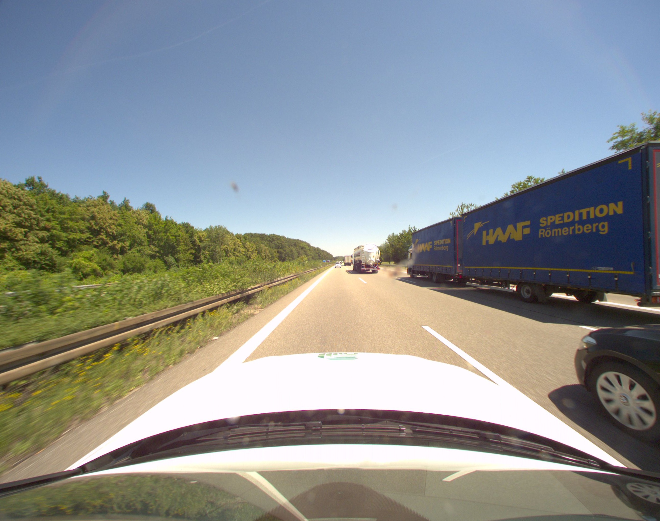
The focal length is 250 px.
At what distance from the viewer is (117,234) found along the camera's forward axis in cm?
3988

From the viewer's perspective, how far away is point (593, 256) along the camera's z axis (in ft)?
20.9

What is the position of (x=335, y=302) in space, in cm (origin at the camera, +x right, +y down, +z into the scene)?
(3, 159, 910)

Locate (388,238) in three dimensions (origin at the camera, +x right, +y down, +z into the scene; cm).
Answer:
(1754, -649, 7966)

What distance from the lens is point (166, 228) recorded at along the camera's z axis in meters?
49.8

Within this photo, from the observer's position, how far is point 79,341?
120 inches

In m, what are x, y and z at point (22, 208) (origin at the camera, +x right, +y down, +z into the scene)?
(-36.01, -5.73, 28.48)

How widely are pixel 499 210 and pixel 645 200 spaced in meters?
4.81

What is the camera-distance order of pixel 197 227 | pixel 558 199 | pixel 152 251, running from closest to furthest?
pixel 558 199
pixel 152 251
pixel 197 227

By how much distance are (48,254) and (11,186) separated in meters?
9.03

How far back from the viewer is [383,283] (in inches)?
686

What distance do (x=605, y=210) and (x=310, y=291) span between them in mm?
10733

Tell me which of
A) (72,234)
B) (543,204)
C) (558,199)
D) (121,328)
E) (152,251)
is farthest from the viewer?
(152,251)

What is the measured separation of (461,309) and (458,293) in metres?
4.00

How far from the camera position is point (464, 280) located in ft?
47.8

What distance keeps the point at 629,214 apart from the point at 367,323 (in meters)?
6.41

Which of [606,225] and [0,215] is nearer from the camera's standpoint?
[606,225]

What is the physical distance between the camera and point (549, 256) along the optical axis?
7712mm

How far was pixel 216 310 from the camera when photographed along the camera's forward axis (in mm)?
6135

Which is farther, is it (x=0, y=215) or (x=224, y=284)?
(x=0, y=215)

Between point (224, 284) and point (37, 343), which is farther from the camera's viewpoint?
point (224, 284)

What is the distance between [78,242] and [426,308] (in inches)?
2038

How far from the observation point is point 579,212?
676 cm
